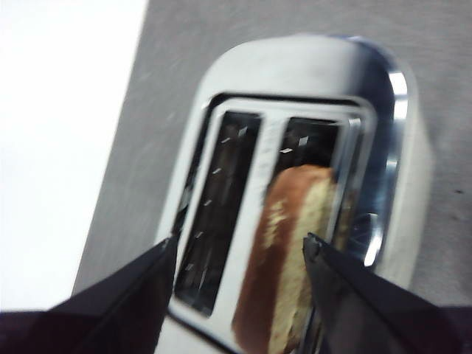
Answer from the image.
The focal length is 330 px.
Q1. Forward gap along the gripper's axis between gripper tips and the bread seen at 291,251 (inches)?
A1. Roughly 0.6 in.

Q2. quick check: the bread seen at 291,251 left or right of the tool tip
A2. Right.

